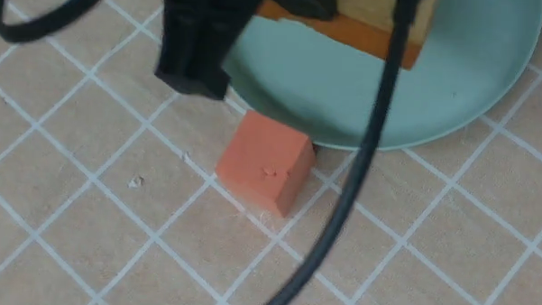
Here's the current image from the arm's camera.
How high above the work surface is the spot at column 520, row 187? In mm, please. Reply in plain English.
Measured up from the work surface, the spot at column 520, row 187 is at 0 millimetres.

